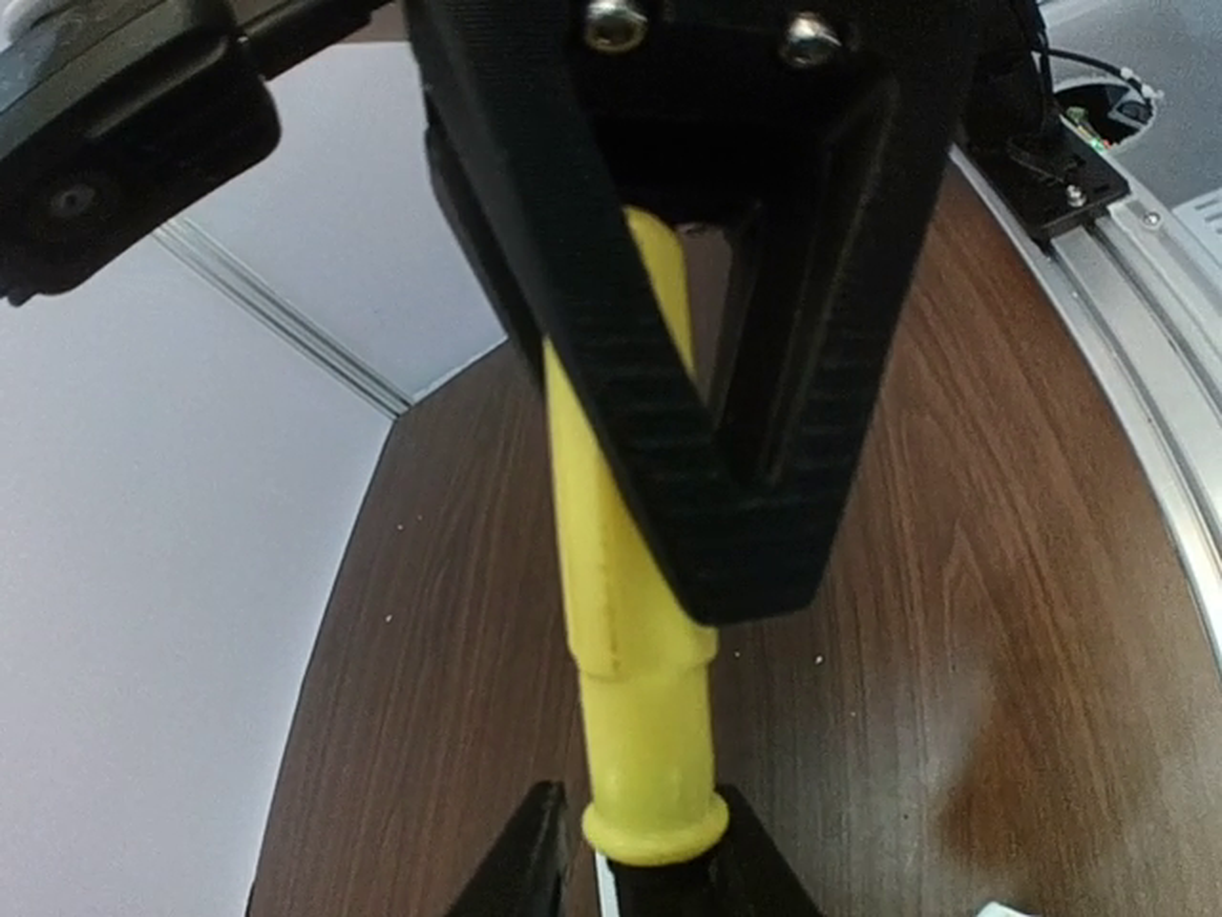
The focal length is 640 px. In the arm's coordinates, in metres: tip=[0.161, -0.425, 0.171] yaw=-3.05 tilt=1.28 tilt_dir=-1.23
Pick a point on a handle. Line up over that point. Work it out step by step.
Handle: at (621, 612)
Where the gripper would land: (917, 872)
Error right in the image ~ 0.027 m, after correcting for the viewing angle (in raw pixels, the point is left of the landing spot)
Error up in the image ~ 0.011 m
Image right, in the arm's axes = (cos(yaw), sin(yaw)) = (cos(-3.05), sin(-3.05)) = (-0.996, -0.091)
Image up, in the arm's axes = (-sin(yaw), cos(yaw)) = (0.091, -0.996)
Move = error right * image right + error up * image up = 0.027 * (-0.996, -0.091) + 0.011 * (0.091, -0.996) = (-0.026, -0.013) m
Target = tip + move = (0.161, -0.425) + (-0.026, -0.013) = (0.135, -0.438) m
Length of the move = sqrt((-0.026)**2 + (-0.013)**2) = 0.029 m
Lined up before the move (within 0.02 m)? 0.029 >= 0.02, so no
